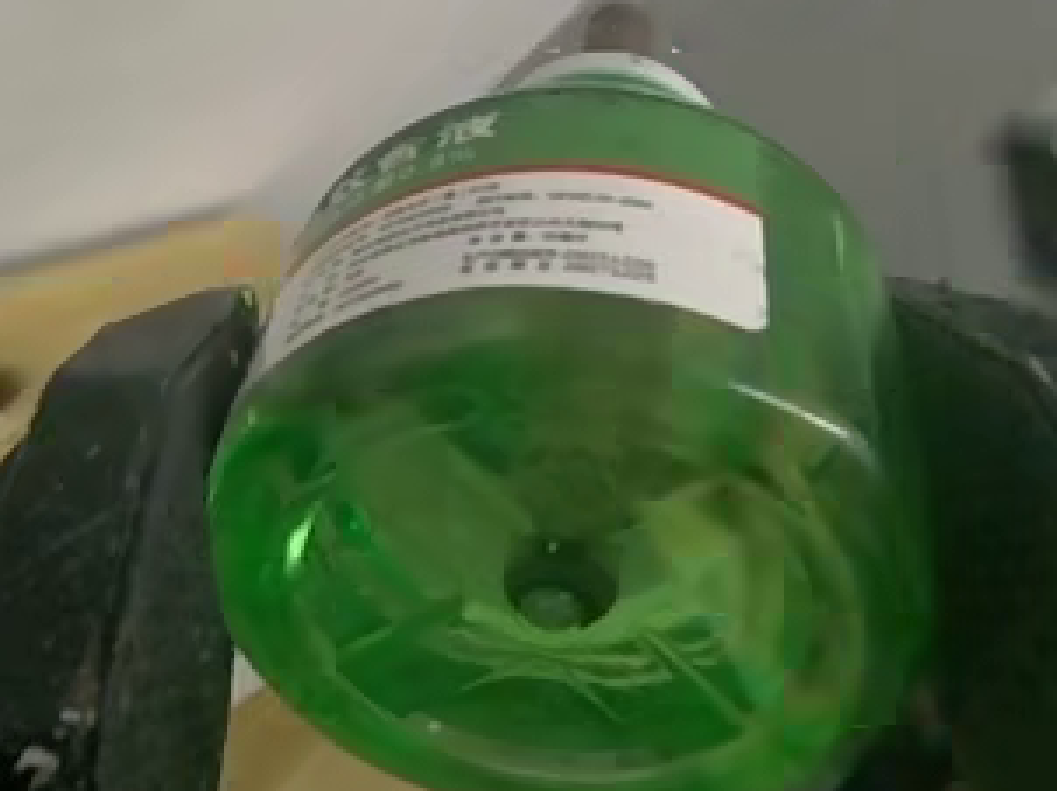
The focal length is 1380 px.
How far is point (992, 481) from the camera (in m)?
0.07
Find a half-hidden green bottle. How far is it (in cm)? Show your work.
Position in the image: (568, 498)
Edges: (210, 486), (893, 370)
Size in the image = √((893 - 210)² + (486 - 370)²) = 693 px
Physical size ≈ 4.1 cm
Distance from the camera = focal length · physical size / size in the image = 1380 · 4.1 / 693 = 8.2 cm
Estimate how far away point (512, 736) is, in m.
0.09
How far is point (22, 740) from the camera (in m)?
0.06
